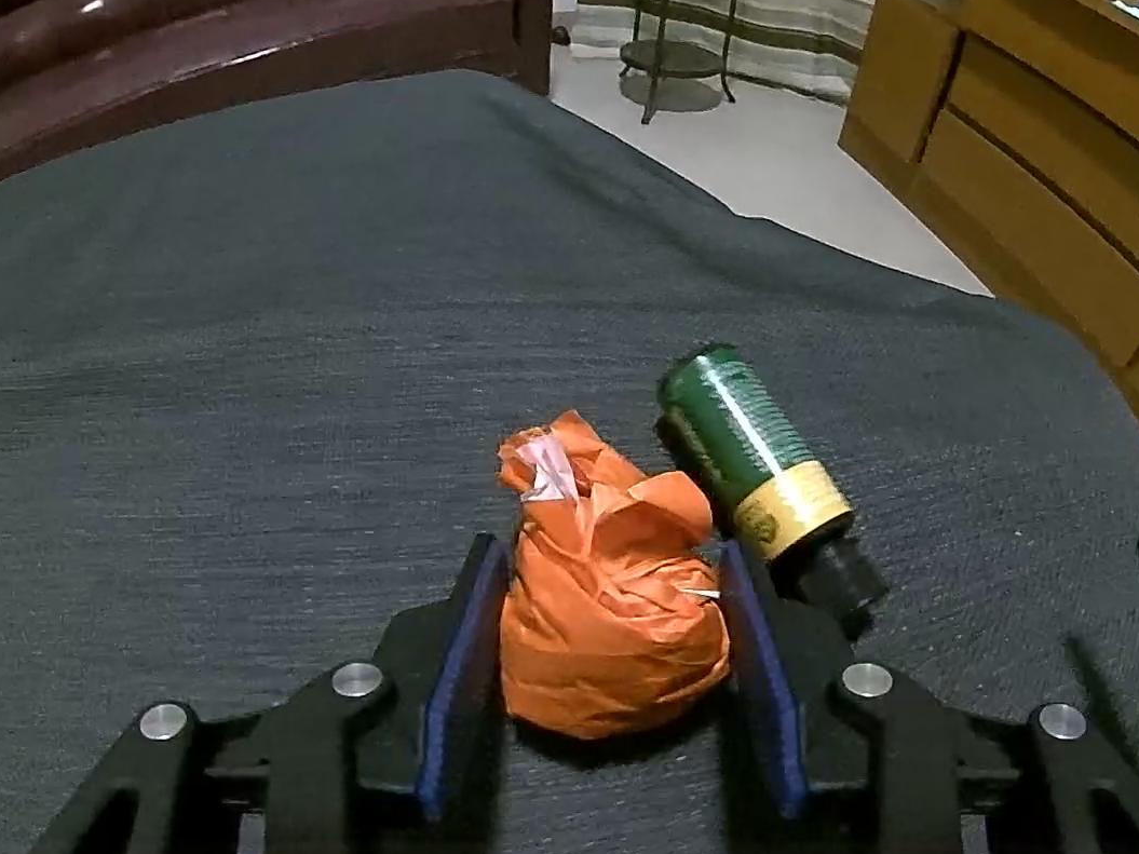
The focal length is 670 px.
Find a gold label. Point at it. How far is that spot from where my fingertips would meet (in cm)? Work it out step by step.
Where the fingertips would meet: pixel (619, 567), depth ≈ 13.1 cm
Gold label: pixel (794, 511), depth ≈ 13.5 cm
Forward = object depth - fingertip depth = 13.5 - 13.1 = 0.4 cm
Right of the fingertips ≈ 3.7 cm
Down from the fingertips ≈ -1.0 cm
Straight-line distance = √(forward² + right² + down²) = √(0.4² + 3.7² + (-1.0)²) = 3.9 cm
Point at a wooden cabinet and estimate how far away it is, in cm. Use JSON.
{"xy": [1100, 200], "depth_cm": 92.8}
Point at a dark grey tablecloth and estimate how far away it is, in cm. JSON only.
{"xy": [182, 396], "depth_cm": 16.4}
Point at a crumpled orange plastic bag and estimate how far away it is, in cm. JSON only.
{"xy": [609, 612], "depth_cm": 9.8}
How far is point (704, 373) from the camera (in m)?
0.156
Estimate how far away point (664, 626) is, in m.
0.096
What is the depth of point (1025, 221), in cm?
112.0
